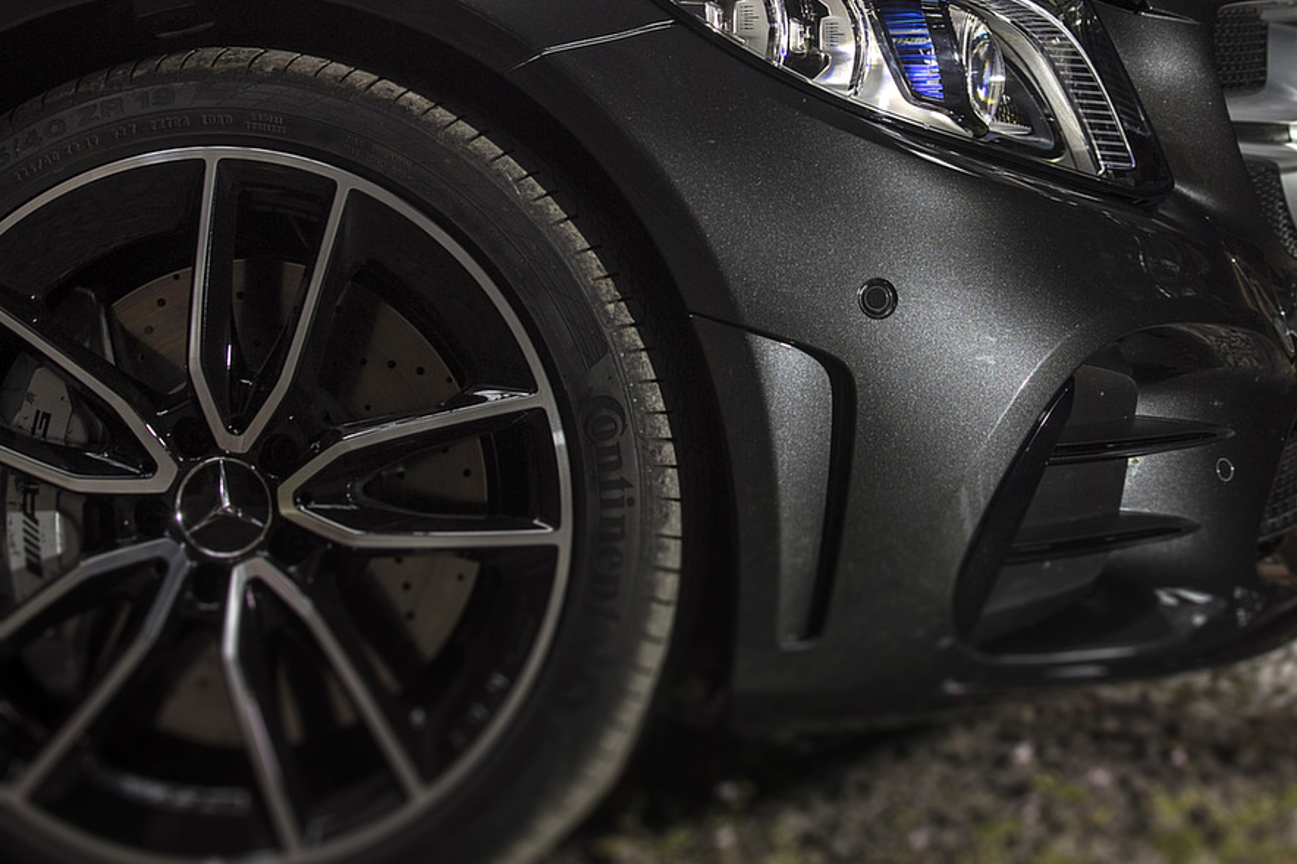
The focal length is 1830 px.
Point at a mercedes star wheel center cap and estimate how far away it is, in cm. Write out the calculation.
Pixel: (225, 508)
Endpoints: (222, 458), (225, 558)
Size in the image = sqrt((225 - 222)^2 + (558 - 458)^2) = 100 px
True size: about 7.4 cm
Depth = focal length * true size / size in the image = 1830 * 7.4 / 100 = 135.4 cm
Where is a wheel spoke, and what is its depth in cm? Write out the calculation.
Pixel: (214, 304)
Endpoints: (214, 157), (214, 442)
Size in the image = 442 - 157 = 285 px
True size: about 21.0 cm
Depth = focal length * true size / size in the image = 1830 * 21.0 / 285 = 134.8 cm
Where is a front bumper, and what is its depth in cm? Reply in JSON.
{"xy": [969, 386], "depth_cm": 129.3}
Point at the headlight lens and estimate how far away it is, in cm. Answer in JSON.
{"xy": [901, 33], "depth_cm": 130.2}
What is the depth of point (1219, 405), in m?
1.357
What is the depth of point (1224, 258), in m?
1.343
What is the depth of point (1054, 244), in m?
1.291
